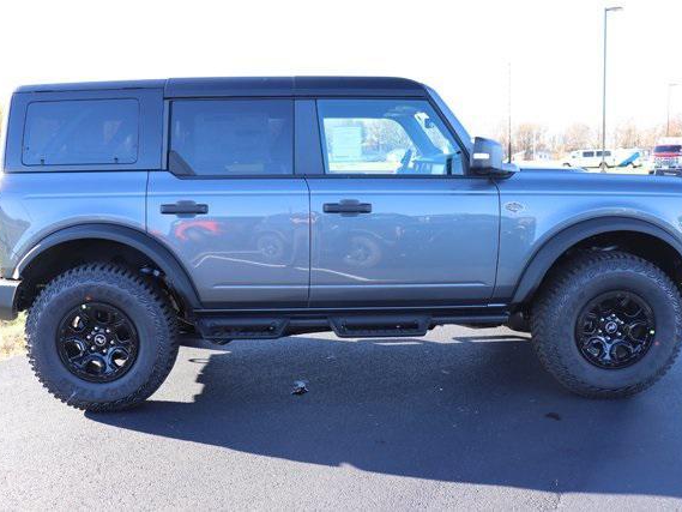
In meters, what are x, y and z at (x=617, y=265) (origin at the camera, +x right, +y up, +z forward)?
(1.84, -0.06, 4.24)

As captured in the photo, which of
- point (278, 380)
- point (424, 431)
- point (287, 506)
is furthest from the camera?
point (278, 380)

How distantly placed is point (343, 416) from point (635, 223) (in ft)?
7.61

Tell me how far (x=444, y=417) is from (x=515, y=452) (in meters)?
0.57

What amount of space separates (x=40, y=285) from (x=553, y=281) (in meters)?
3.55

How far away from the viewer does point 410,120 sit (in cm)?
428

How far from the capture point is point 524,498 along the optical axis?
3063 millimetres

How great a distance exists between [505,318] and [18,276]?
10.6 ft

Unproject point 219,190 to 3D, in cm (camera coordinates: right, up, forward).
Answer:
(-78, 42, 403)

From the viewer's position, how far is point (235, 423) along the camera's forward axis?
397 cm

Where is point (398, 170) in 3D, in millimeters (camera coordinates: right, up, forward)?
(386, 572, 4251)

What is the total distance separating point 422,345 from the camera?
219 inches

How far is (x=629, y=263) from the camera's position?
14.0 ft

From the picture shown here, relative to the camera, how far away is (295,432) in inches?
151

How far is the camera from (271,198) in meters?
4.03

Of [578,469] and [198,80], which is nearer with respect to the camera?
[578,469]

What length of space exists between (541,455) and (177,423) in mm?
2195

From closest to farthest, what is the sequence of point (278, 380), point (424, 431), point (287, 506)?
point (287, 506) → point (424, 431) → point (278, 380)

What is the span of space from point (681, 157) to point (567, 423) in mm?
43977

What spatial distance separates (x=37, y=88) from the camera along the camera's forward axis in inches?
162

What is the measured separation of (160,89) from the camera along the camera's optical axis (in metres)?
4.14

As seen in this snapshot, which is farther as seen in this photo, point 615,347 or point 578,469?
point 615,347

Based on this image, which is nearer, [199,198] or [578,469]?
[578,469]
